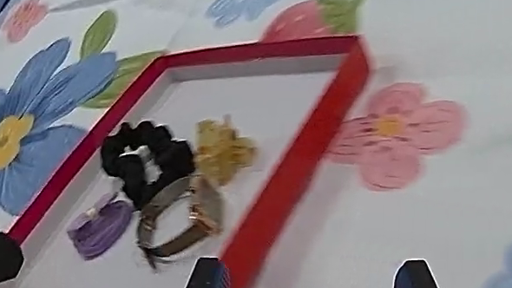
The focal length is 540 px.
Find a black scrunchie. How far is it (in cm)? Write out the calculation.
Location: (171, 152)
Endpoints: (119, 180), (172, 136)
Size in the image = √((172 − 119)² + (180 − 136)²) = 69 px
Physical size ≈ 4.9 cm
Depth = focal length × physical size / size in the image = 540 × 4.9 / 69 = 38.3 cm
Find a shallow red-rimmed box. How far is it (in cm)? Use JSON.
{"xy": [252, 242], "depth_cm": 26.1}
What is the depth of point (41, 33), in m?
0.611
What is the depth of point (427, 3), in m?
0.368
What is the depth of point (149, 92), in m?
0.453
